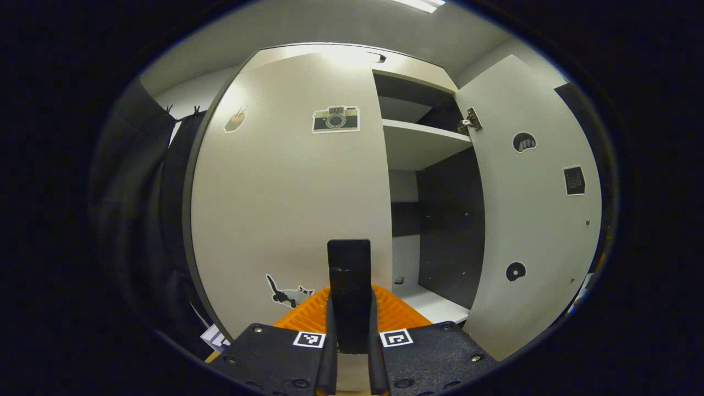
- distance the spot at (344, 135) to the black bar handle near (348, 286): 17 cm
- nearer the camera, the black bar handle near (348, 286) or the spot at (339, 114): the black bar handle near (348, 286)
- the spot at (351, 300) depth value: 11 cm
- camera-to-spot at (302, 93) distance: 19 cm
